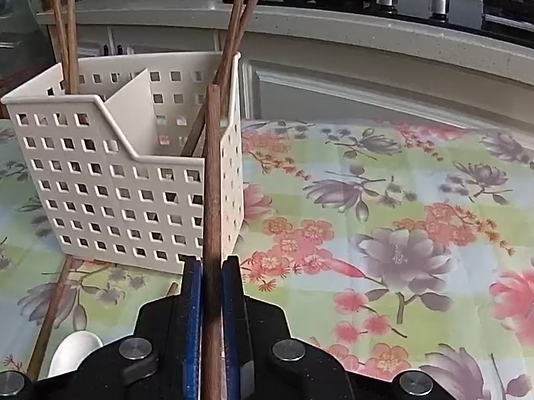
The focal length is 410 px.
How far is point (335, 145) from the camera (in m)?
0.45
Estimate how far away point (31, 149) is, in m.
0.27
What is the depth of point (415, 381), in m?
0.06
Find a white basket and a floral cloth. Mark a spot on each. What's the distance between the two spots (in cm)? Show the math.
White basket: pixel (120, 195), depth ≈ 27.0 cm
Floral cloth: pixel (424, 248), depth ≈ 29.7 cm
Offset across the image ≈ 24.1 cm
Depth offset = 29.7 - 27.0 = 2.7 cm
Straight-line distance = √(offset across the image² + depth offset²) = √(24.1² + 2.7²) = 24.3 cm
